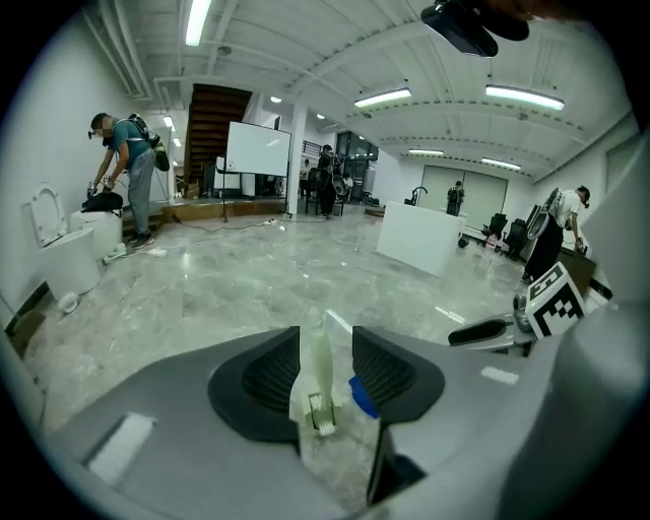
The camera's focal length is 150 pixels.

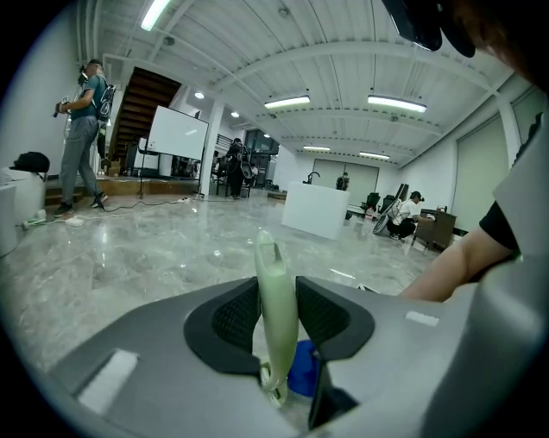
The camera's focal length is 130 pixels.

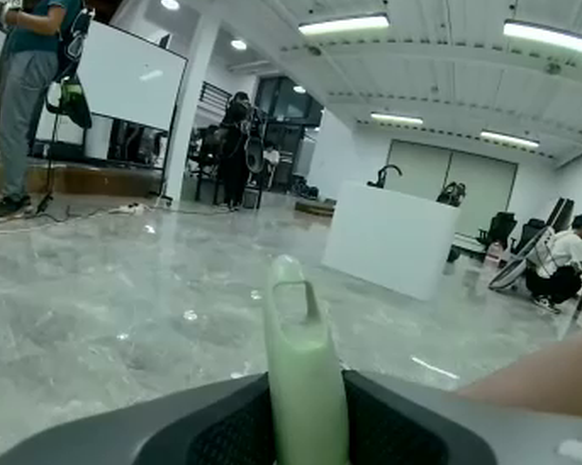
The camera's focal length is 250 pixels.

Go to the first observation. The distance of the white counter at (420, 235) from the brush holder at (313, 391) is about 1.41 metres.
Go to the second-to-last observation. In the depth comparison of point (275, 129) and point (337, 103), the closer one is point (337, 103).
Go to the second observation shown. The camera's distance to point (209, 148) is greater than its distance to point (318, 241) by 1.51 metres.
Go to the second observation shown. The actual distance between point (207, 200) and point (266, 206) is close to 1.26 metres.
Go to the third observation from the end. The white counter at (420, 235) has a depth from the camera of 1.28 metres.
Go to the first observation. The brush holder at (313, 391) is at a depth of 0.38 metres.
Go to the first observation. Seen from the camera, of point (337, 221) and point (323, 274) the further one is point (337, 221).
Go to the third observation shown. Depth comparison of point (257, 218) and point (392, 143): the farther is point (392, 143).
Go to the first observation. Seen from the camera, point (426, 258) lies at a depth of 1.28 metres.
